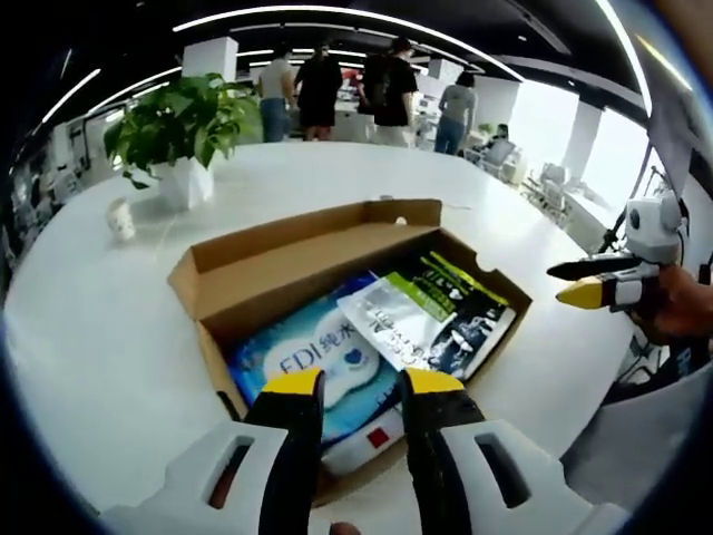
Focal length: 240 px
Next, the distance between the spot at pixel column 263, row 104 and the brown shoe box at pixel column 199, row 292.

273.9 centimeters

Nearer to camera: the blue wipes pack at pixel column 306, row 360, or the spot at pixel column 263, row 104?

the blue wipes pack at pixel column 306, row 360

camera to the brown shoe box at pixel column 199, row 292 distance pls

19.3 centimeters

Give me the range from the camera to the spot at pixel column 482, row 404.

20.7 centimeters

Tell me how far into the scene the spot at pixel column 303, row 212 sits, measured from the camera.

44.6 centimeters

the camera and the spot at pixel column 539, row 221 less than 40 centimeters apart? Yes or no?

no

